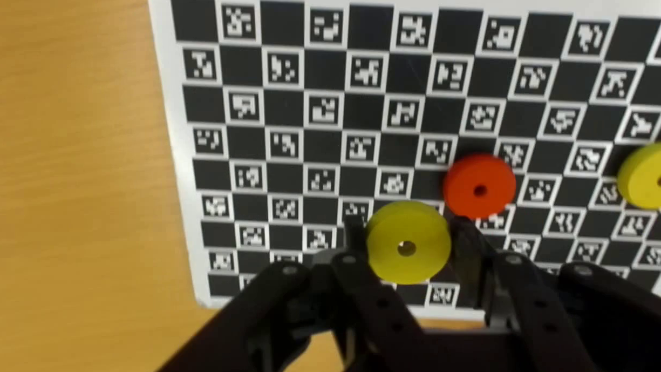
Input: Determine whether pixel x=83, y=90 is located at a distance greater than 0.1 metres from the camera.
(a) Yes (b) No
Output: a
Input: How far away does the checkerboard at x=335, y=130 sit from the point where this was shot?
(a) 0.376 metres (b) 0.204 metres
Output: b
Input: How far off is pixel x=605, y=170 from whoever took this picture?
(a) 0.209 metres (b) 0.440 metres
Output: a
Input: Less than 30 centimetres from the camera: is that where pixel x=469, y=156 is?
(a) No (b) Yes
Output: b
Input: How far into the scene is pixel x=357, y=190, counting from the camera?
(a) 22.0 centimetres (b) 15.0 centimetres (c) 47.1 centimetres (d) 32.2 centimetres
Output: a
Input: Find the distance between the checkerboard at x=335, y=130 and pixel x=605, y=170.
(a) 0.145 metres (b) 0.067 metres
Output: a
